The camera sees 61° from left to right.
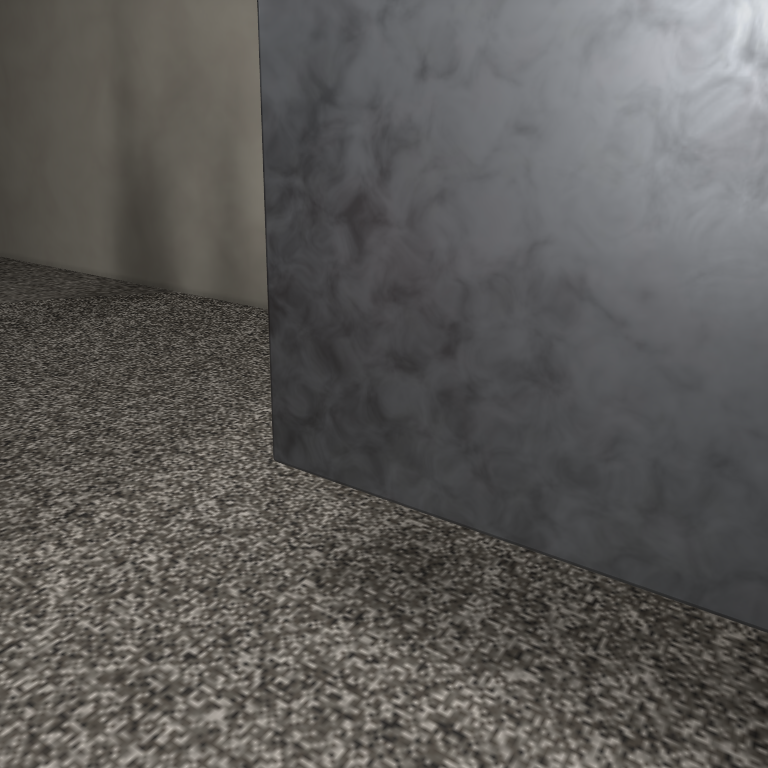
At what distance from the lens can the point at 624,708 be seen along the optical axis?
3.354ft

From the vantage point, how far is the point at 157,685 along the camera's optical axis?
1.041 m

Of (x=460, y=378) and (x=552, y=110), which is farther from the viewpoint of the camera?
(x=460, y=378)

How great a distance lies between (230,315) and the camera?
128.07 inches

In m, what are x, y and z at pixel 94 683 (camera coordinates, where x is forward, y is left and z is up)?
(1.042, 0.459, -0.475)

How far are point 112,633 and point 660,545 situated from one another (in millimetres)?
915

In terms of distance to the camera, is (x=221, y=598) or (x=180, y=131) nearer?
(x=221, y=598)

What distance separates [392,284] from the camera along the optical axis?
0.889 m

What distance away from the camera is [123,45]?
11.255 ft

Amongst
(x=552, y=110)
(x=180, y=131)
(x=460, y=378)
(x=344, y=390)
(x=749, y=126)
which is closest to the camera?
(x=749, y=126)

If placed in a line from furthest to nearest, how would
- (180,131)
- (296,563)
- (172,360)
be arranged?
(180,131) → (172,360) → (296,563)

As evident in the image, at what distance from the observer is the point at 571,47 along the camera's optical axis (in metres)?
0.688

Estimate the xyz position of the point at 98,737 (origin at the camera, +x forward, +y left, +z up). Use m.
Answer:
(0.948, 0.412, -0.510)

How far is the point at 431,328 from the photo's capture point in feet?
2.870

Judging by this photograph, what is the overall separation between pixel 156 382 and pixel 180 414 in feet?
1.081

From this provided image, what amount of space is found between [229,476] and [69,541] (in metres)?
0.411

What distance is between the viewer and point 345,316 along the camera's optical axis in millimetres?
947

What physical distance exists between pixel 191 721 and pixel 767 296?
37.33 inches

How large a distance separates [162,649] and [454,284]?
2.596ft

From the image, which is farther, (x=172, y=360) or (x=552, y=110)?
(x=172, y=360)

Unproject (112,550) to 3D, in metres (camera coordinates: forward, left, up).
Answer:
(1.378, 0.569, -0.349)

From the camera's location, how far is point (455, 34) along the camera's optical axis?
2.461 feet

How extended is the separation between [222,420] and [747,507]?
159.0 centimetres
